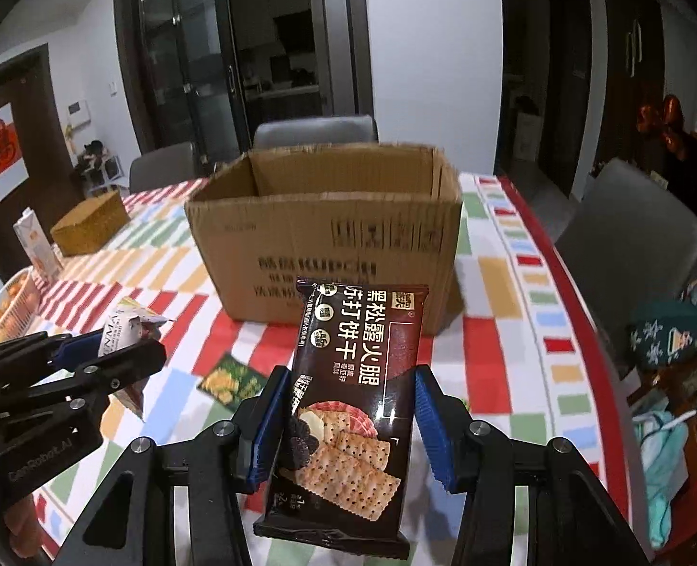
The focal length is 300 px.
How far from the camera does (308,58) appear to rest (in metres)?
2.75

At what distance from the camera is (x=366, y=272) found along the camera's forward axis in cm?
23.6

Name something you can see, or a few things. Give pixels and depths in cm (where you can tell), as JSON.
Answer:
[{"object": "dark brown soda cracker packet", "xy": [356, 393], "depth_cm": 10.3}, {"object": "woven box", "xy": [91, 228]}, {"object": "fruit basket", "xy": [7, 307]}, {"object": "carton", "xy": [36, 245]}, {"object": "white packet", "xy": [127, 331], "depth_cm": 11.7}, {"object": "green-yellow packet", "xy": [230, 379], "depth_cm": 25.1}]

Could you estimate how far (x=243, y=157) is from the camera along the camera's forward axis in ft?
1.04

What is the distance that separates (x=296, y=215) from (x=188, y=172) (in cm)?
77.7

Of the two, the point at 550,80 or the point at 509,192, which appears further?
the point at 550,80

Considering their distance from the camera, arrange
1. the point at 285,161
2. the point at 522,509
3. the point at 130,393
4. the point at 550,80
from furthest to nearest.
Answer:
the point at 550,80 → the point at 285,161 → the point at 522,509 → the point at 130,393

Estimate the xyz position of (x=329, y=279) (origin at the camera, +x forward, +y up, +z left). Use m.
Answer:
(0.248, 0.003, 0.016)

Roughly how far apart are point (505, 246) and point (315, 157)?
29.3 cm

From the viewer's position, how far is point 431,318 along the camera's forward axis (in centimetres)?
26.3

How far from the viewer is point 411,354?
0.365 feet

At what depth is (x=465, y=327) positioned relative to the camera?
28.9cm

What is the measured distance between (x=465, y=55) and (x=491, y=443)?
1.41 meters

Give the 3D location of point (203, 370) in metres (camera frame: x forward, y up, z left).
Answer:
(0.272, -0.090, 0.151)

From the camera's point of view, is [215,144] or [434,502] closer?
[434,502]

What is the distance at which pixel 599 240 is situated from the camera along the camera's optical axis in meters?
0.52

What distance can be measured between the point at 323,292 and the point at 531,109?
371.4 centimetres

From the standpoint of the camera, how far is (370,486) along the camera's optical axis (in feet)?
0.27
